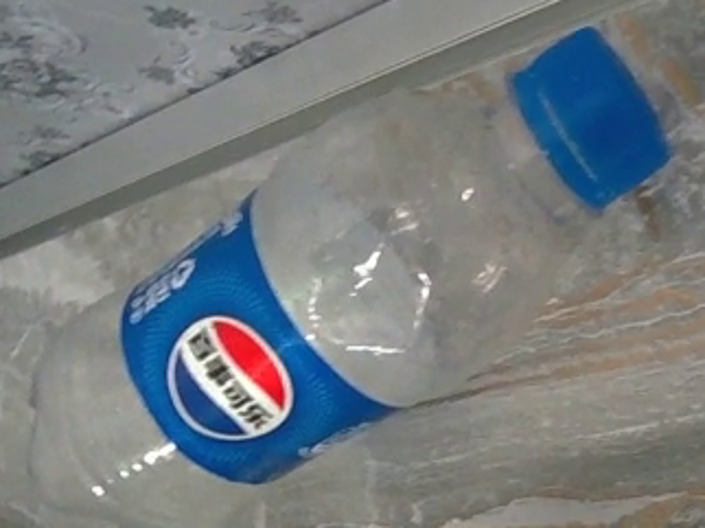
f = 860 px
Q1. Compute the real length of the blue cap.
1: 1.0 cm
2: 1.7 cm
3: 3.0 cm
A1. 3

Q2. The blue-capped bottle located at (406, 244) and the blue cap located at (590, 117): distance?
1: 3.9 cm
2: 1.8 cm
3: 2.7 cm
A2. 1

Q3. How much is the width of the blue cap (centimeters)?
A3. 2.0 cm

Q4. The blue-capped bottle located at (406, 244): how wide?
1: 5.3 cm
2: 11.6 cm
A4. 1

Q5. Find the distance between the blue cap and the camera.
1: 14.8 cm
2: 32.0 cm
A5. 1

